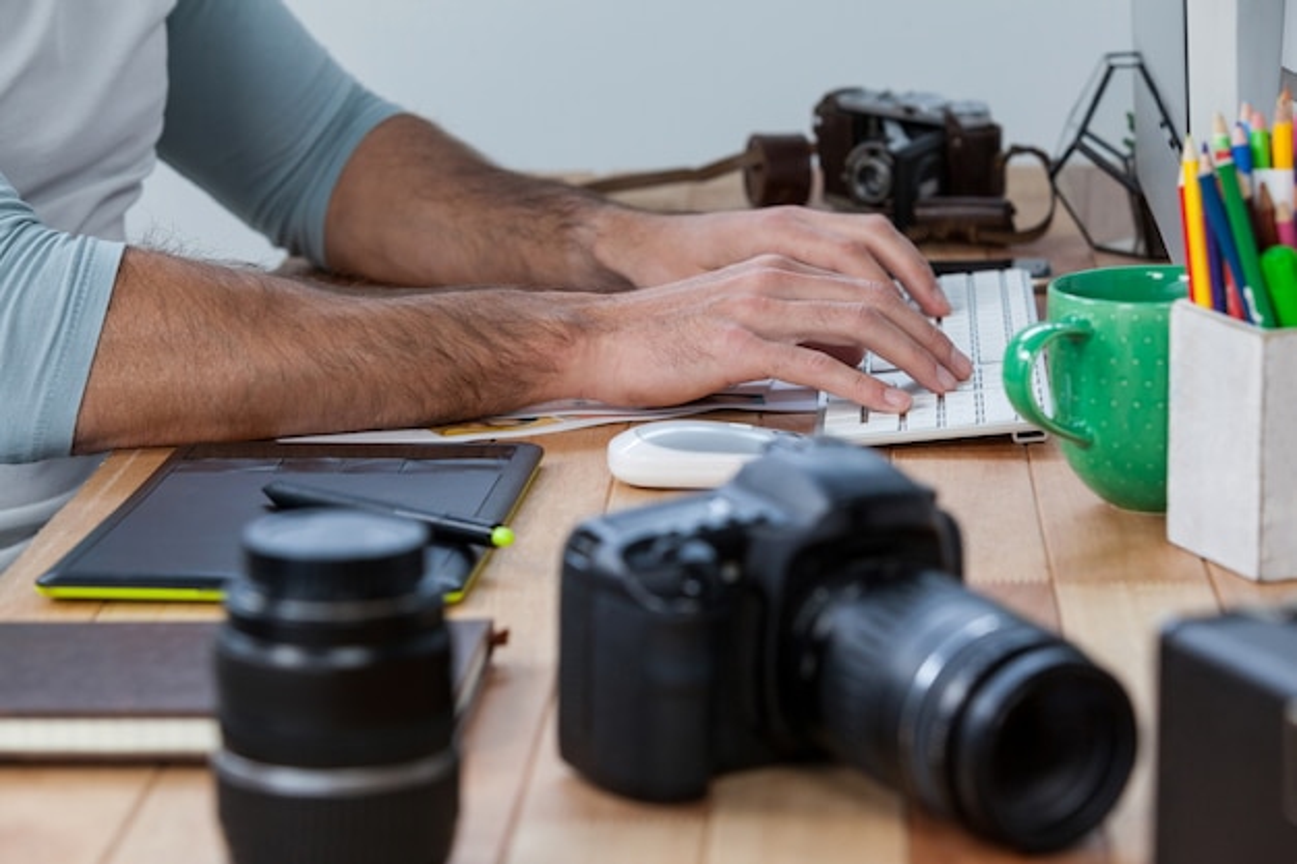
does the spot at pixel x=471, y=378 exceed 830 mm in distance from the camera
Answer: Yes
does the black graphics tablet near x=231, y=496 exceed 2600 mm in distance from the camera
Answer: No
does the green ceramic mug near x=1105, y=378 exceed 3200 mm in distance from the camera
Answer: No
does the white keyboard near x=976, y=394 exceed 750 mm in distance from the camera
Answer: Yes
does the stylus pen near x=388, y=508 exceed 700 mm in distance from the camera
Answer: Yes
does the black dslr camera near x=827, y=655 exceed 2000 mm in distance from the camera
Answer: No
